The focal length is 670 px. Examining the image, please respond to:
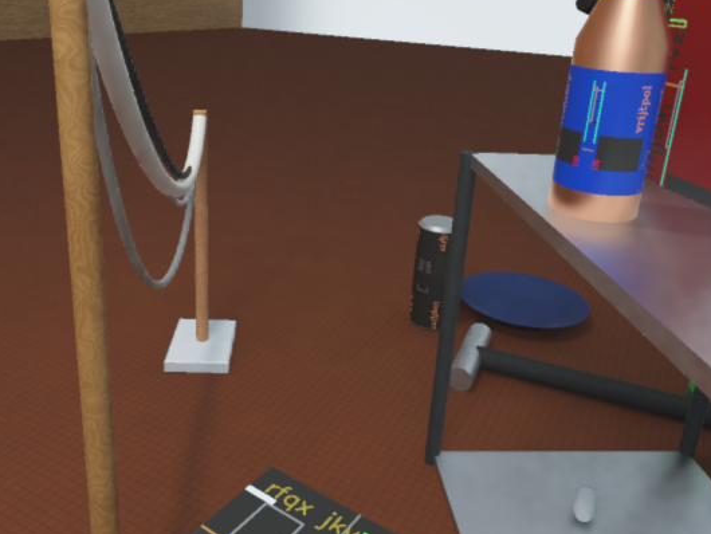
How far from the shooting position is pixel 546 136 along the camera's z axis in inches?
78.43

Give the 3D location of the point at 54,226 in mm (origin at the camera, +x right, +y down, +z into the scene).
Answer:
(-492, -67, 1071)

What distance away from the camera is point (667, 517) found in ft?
1.845

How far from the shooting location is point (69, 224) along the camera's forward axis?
0.292m

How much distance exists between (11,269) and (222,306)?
0.316m

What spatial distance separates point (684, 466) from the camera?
0.622 m

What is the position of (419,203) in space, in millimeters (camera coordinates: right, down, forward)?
(123, -125, 1310)

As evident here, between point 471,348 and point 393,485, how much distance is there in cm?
21.5

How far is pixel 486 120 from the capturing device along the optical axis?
2.180 metres

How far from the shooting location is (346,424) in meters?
0.654

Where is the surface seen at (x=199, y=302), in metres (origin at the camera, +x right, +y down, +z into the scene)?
(-0.169, 0.038, 0.724)

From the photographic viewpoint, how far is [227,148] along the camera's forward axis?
1.624 m

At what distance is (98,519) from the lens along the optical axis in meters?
0.356

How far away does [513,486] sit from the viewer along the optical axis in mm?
580
